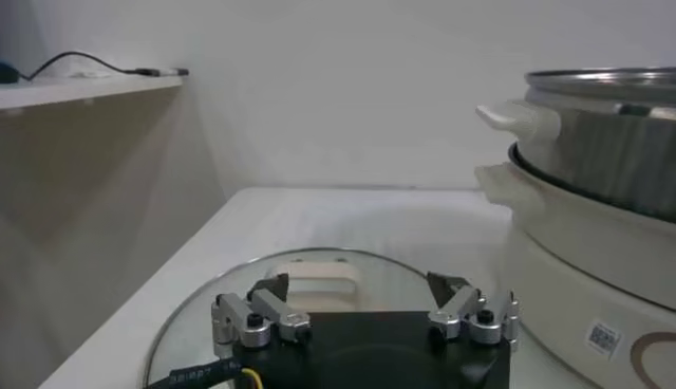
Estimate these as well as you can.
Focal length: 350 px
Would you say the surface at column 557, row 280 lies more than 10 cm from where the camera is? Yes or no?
Yes.
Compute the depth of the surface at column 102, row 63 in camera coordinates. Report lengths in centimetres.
56.3
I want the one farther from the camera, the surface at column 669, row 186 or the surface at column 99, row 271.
surface at column 99, row 271
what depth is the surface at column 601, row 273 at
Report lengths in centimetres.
23.7
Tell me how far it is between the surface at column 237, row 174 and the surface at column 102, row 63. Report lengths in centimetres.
28.2
